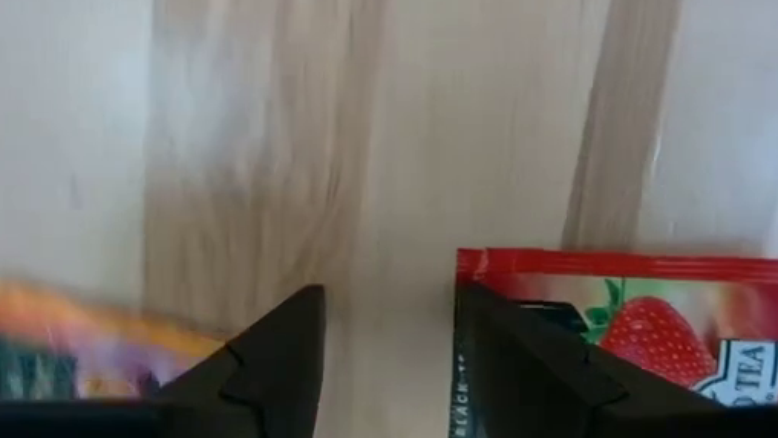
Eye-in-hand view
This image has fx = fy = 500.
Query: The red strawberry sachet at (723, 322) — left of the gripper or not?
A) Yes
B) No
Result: B)
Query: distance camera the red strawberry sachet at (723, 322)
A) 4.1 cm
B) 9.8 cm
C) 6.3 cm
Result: B)
